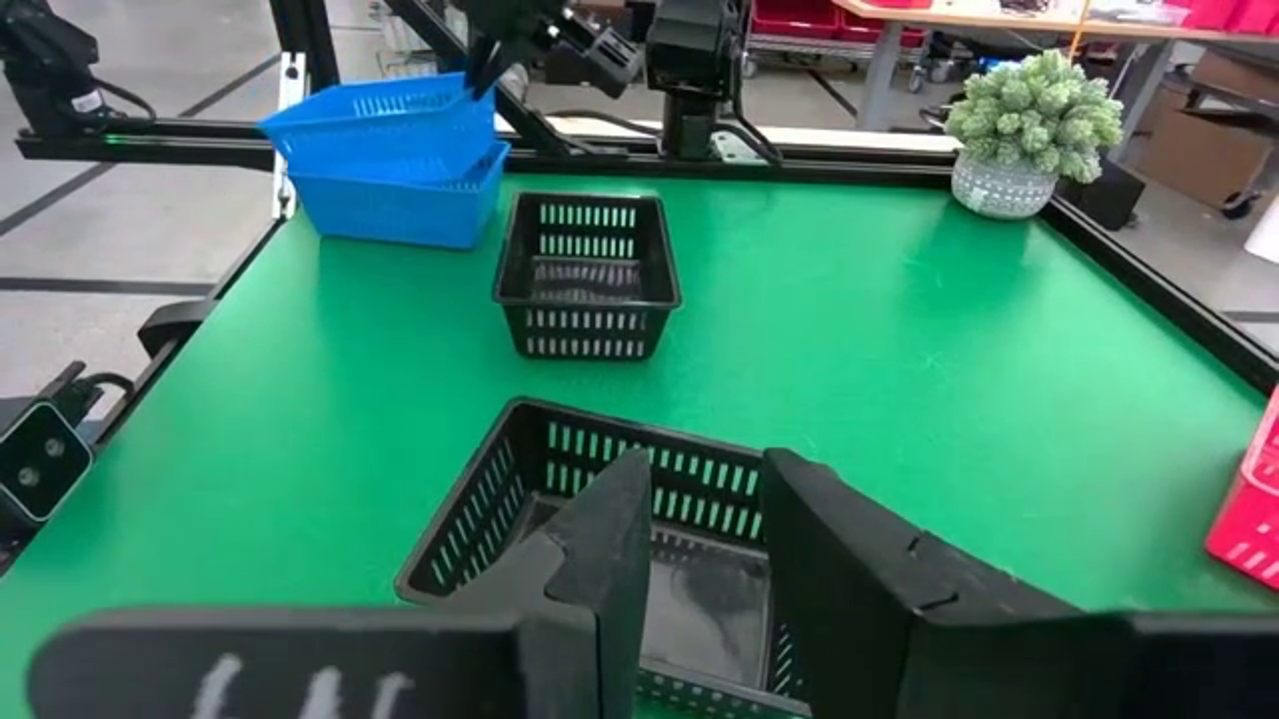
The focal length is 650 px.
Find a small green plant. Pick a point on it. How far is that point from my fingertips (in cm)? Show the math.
Where the fingertips would meet: pixel (706, 476), depth ~ 10.9 cm
Small green plant: pixel (1036, 116), depth ~ 55.5 cm
Ahead = object depth - fingertip depth = 55.5 - 10.9 = 44.6 cm
Right of the fingertips ~ 32.8 cm
Down from the fingertips ~ -23.3 cm
Total distance = sqrt(ahead**2 + right**2 + down**2) = sqrt(44.6**2 + 32.8**2 + (-23.3)**2) = 60.1 cm
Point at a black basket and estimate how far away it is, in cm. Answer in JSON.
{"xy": [588, 282], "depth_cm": 48.1}
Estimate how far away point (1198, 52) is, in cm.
301.1
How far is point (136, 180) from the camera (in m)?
2.46
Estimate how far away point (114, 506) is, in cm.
29.8
